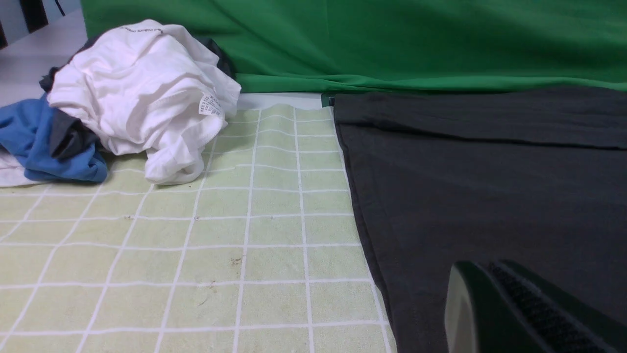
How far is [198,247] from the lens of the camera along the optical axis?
0.352m

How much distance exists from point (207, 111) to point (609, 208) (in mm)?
397

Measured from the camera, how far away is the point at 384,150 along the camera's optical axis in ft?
1.611

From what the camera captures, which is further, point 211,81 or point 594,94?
point 594,94

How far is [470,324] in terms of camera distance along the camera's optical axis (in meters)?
0.097

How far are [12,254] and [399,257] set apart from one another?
298 millimetres

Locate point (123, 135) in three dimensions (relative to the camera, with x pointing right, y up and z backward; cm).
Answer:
(-19.2, 4.7, -44.6)

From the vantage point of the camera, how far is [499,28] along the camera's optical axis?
61.1 cm

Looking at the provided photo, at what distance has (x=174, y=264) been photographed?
0.336 meters

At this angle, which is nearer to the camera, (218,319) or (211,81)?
(218,319)

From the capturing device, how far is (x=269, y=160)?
47.1cm

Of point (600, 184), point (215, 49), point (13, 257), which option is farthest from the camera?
point (215, 49)

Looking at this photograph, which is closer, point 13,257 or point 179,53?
point 13,257

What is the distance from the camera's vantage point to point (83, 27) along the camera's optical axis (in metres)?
0.897

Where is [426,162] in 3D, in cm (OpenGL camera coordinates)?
(11.9, 2.1, -47.3)

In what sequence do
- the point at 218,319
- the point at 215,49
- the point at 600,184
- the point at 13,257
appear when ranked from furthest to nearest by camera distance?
the point at 215,49 > the point at 600,184 > the point at 13,257 > the point at 218,319

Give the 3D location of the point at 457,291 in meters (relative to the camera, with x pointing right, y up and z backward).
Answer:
(0.035, -0.027, -0.110)

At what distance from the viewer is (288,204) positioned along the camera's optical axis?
1.324ft

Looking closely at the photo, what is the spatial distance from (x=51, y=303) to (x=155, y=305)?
0.230 feet

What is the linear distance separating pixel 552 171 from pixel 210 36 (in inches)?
17.94

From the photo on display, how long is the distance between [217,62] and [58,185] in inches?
9.48

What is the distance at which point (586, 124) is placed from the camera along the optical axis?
56.2 centimetres

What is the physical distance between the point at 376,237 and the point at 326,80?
0.328m
